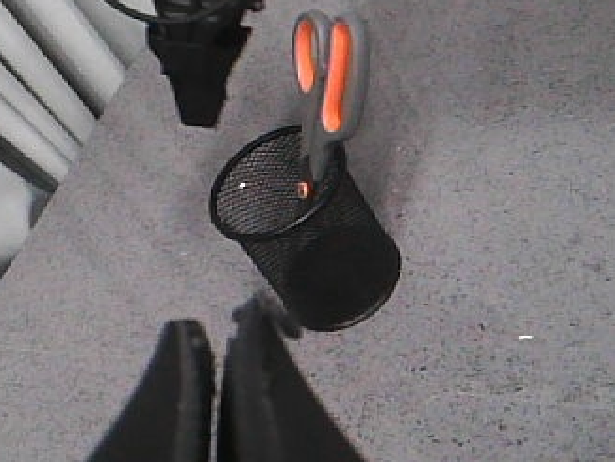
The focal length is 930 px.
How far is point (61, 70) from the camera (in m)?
0.93
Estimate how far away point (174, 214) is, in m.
0.73
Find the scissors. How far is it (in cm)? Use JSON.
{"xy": [327, 48], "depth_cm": 53.4}
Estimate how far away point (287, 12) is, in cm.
85.8
